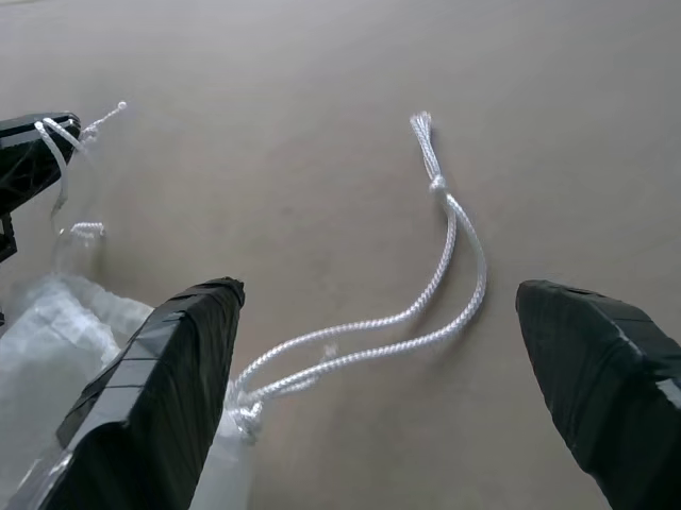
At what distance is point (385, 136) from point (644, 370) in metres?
0.163

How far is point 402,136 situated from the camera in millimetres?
201

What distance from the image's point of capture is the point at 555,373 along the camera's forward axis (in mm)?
84

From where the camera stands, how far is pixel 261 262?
207mm

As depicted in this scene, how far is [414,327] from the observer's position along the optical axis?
166 millimetres

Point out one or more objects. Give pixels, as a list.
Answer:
- knotted cord (431, 308)

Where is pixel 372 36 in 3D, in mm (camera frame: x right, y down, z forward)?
(20, -121, 232)

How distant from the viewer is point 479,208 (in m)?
0.176

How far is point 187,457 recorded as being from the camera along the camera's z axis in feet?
0.226

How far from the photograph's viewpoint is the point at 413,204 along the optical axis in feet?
0.611

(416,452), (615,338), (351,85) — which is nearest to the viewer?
(615,338)

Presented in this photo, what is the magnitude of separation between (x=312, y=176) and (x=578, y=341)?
0.517 ft

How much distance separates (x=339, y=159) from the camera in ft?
0.689

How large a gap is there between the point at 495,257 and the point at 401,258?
3.7 cm

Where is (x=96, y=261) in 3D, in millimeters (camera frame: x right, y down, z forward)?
(-140, 3, 245)

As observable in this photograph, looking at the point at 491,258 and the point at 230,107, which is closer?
the point at 491,258

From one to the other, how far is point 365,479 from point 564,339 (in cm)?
10.1

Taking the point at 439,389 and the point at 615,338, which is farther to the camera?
the point at 439,389
